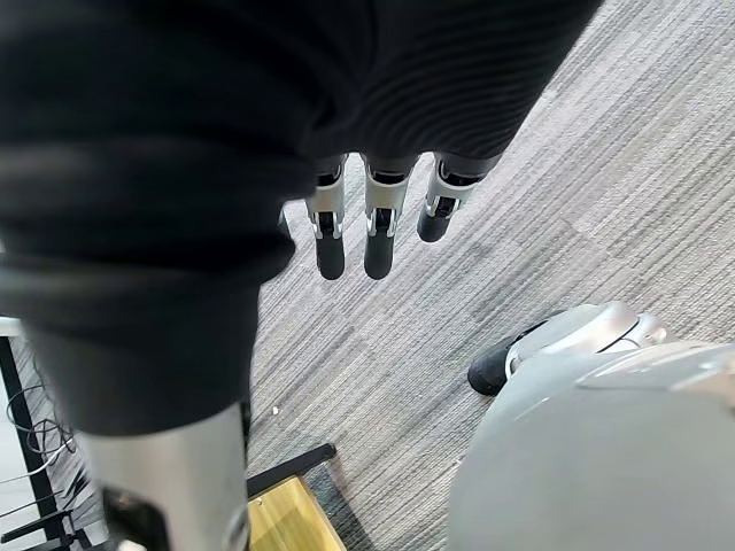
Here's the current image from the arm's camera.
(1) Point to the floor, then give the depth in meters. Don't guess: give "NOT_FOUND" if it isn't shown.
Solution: column 552, row 196, 0.55 m
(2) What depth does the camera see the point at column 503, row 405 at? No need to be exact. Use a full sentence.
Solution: The estimated depth of the point at column 503, row 405 from the camera is 0.14 m.
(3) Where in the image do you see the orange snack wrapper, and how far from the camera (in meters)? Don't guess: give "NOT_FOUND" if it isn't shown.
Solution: NOT_FOUND
